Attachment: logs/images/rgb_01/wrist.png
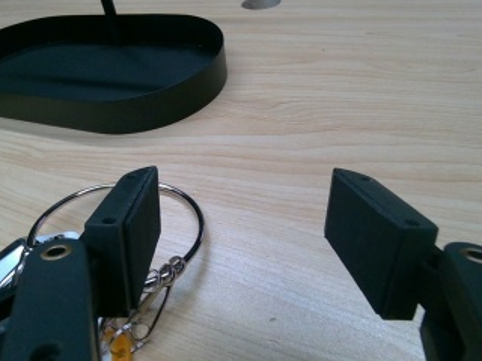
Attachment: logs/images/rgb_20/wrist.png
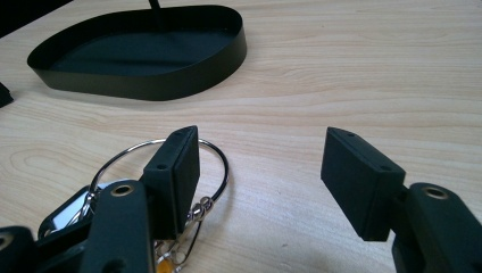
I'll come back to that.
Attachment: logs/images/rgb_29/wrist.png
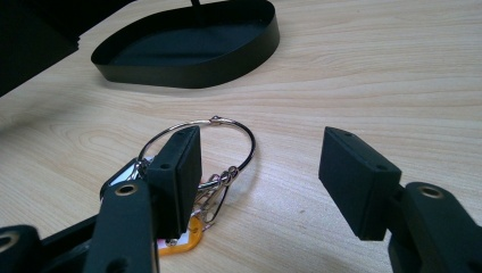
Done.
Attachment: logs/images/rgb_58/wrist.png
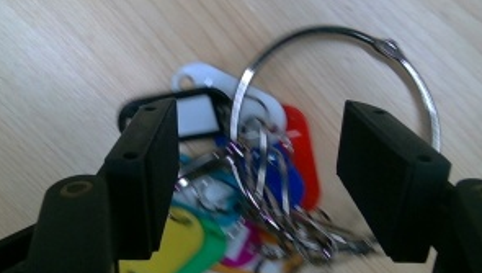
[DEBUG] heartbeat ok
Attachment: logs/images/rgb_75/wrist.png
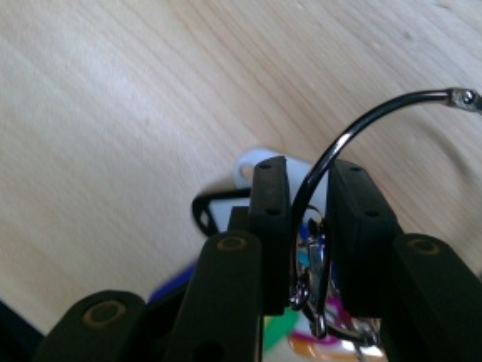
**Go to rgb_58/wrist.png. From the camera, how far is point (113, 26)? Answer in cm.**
14.0

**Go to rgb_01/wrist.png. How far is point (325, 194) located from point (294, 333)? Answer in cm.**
8.1

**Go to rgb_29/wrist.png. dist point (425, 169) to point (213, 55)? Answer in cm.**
25.4

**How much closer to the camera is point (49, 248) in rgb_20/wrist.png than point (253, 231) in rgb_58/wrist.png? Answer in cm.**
8.8

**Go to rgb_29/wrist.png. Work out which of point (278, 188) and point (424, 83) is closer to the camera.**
point (278, 188)

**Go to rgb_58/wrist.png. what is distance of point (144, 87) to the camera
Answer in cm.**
14.5

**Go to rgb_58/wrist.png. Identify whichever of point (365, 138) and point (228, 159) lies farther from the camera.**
point (228, 159)

